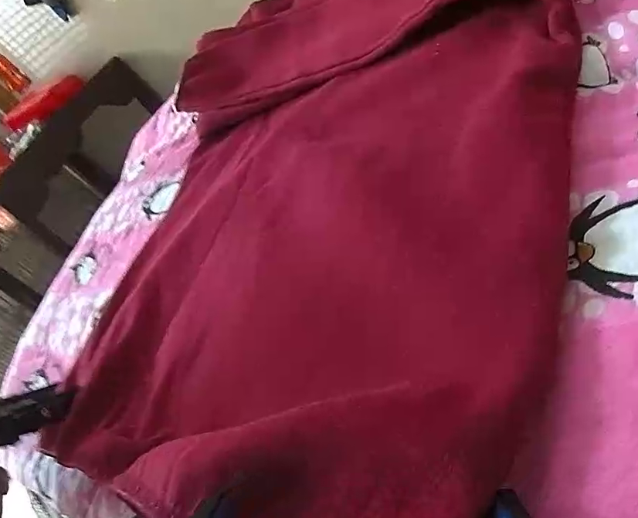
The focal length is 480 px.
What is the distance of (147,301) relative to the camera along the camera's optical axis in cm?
29.7

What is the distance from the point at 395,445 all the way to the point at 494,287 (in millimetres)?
65

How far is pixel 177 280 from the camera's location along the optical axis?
0.299m

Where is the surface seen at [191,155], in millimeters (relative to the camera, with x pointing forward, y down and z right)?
(448, -105, -123)

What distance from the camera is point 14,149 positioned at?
1.655m

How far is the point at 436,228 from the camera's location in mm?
184

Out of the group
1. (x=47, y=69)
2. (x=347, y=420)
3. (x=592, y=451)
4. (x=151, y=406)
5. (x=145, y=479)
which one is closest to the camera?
(x=592, y=451)

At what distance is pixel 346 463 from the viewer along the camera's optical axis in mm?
114

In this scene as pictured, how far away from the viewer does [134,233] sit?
0.454m

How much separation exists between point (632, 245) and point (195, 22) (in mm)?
1844

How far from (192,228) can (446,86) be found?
19.1 centimetres

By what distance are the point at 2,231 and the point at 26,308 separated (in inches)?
33.69

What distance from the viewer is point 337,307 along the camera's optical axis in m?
0.191

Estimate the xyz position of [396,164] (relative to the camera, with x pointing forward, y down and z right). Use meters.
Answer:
(0.230, -0.047, 0.037)

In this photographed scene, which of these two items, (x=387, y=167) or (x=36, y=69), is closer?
(x=387, y=167)

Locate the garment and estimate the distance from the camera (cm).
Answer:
[347,258], 20.5 cm

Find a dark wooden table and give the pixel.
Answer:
(76, 140)

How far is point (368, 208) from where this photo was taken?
21.9 centimetres

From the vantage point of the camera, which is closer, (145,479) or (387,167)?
(145,479)
